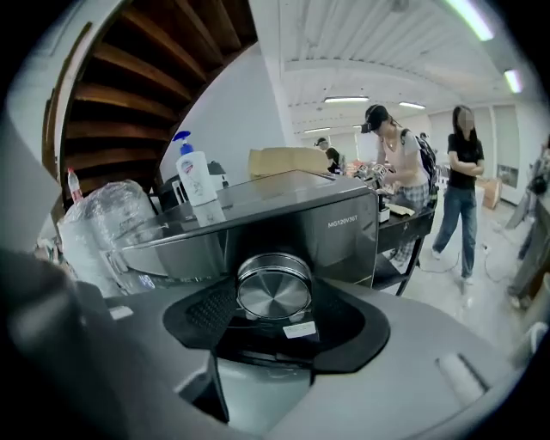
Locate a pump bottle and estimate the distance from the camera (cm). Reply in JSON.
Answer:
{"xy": [197, 176], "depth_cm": 24.8}

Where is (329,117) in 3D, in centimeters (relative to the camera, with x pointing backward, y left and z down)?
(-359.3, -183.4, -333.4)

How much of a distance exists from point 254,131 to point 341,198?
1.601 m

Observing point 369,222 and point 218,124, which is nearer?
point 369,222

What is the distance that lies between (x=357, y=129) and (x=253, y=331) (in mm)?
5755

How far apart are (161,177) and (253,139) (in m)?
1.406

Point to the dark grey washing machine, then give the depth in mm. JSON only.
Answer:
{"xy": [336, 226], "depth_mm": 96}

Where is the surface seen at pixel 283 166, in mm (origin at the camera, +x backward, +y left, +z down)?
(-845, -52, -333)

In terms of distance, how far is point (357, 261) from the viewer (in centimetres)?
10.7

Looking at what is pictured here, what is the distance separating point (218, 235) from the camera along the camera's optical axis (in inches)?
3.85

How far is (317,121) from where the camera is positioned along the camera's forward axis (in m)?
3.838

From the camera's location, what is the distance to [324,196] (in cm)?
9.5

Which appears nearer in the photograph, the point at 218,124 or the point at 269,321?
the point at 269,321

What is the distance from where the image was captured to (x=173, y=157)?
4.450ft

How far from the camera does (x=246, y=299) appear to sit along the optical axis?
0.094 metres

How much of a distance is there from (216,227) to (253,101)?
1734 millimetres

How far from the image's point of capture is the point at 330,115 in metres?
3.546

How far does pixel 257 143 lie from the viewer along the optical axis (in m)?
1.395

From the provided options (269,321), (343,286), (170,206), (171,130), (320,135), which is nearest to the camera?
(343,286)
